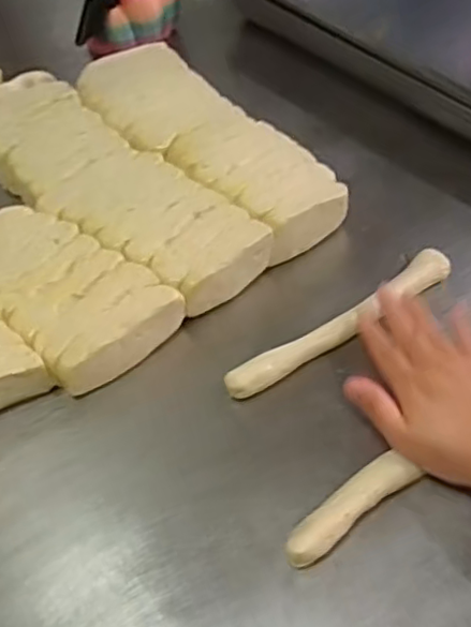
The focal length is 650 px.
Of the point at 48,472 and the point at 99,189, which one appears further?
the point at 99,189

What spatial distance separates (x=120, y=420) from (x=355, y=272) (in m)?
0.238

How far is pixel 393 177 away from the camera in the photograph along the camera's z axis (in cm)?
66.0

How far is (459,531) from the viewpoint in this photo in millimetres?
403

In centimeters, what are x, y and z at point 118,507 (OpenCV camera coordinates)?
(-8.3, 13.7, 45.4)

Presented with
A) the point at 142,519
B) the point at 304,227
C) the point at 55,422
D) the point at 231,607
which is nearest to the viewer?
the point at 231,607

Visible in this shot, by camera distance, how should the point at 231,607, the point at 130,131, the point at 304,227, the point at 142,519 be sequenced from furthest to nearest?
the point at 130,131 → the point at 304,227 → the point at 142,519 → the point at 231,607

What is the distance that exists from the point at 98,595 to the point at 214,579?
2.97 inches

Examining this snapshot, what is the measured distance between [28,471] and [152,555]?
0.121m

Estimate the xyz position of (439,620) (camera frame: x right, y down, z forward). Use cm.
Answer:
(12.5, 18.8, 36.8)

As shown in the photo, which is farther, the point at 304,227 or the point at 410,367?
the point at 304,227

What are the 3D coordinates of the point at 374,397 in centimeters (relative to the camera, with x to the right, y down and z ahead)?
(9.6, 5.7, 43.9)

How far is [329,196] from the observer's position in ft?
1.955

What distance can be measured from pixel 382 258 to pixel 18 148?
360mm

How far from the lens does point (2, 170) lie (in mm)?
680

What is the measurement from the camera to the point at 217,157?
62.1 cm

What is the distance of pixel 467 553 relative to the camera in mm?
393

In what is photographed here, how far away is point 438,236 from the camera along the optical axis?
59.4cm

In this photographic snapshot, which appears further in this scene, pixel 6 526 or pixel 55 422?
pixel 55 422

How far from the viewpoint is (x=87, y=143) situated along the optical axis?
660 millimetres

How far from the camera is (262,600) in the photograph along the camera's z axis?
0.390 meters

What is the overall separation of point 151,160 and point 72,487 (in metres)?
0.310

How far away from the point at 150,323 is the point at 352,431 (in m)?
0.179
